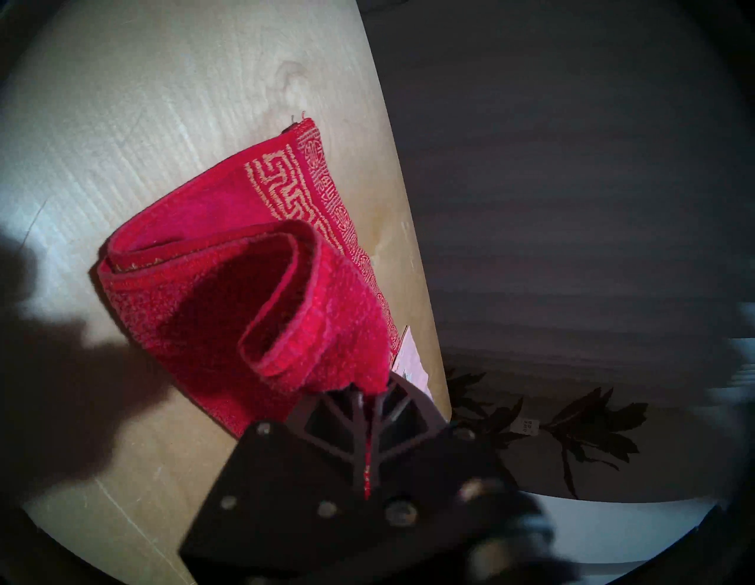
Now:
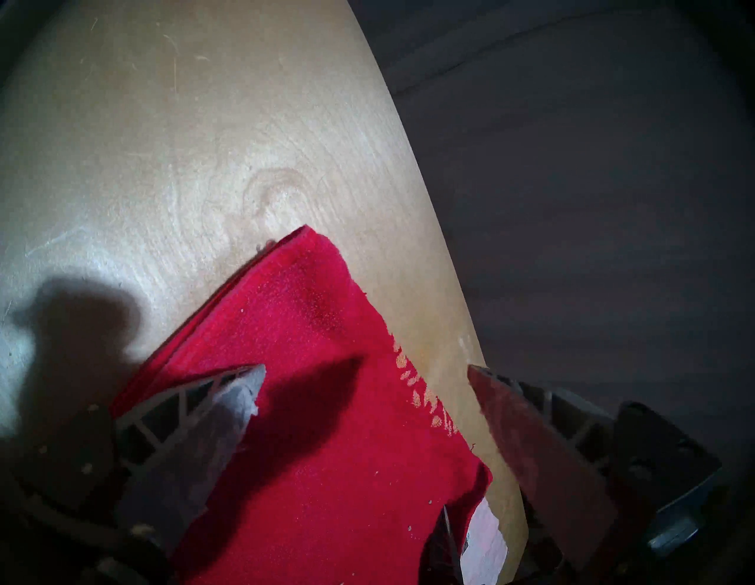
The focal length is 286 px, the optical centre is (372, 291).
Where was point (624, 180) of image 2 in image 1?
[545, 118]
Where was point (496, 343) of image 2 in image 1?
[425, 258]
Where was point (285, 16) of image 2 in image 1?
out of view
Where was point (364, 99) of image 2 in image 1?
[344, 21]
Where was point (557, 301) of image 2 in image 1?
[478, 220]
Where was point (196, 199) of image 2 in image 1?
[251, 72]
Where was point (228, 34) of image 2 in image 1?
out of view
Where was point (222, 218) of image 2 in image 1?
[264, 87]
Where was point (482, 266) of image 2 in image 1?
[418, 187]
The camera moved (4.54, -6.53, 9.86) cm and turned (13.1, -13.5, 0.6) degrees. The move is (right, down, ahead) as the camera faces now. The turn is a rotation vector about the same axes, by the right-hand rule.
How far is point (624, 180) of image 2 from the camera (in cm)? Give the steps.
Match in image 1: (545, 118)
Lens distortion: too large to triangulate
Estimated depth ≈ 58.6 cm
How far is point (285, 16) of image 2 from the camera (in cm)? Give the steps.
Match in image 1: out of view, so can't triangulate
Estimated depth ≈ 17.5 cm
